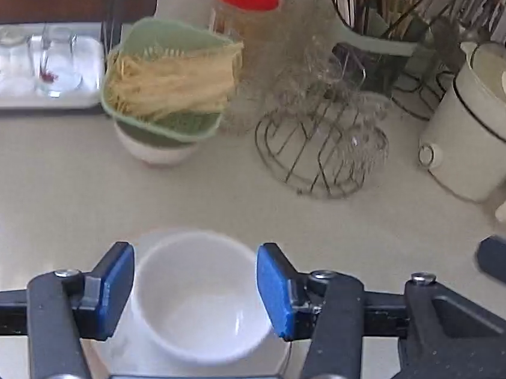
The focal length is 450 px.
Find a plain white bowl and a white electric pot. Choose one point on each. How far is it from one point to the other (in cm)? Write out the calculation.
Plain white bowl: at (158, 152), depth ~ 49.0 cm
White electric pot: at (492, 116), depth ~ 52.2 cm
Gap across the image ~ 45.1 cm
Depth gap = 52.2 - 49.0 = 3.2 cm
Total distance = sqrt(gap across the image**2 + depth gap**2) = sqrt(45.1**2 + 3.2**2) = 45.2 cm
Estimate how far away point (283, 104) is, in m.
0.586
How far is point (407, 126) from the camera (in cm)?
72.0
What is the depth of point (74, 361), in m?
0.065
